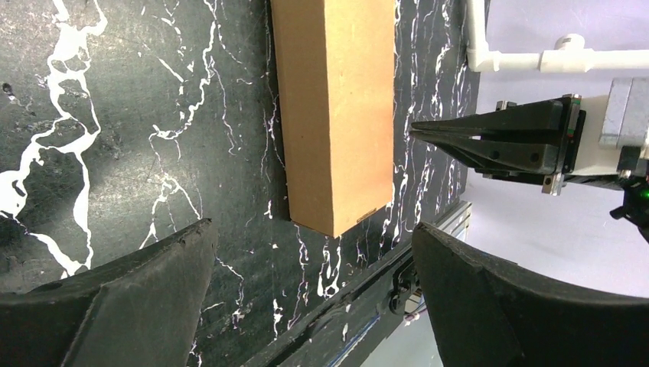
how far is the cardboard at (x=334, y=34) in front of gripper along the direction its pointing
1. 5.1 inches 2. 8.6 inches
1.
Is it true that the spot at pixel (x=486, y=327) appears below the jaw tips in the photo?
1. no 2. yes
2.
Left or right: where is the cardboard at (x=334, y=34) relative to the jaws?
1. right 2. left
1.
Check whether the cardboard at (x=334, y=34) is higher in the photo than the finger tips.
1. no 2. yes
2.
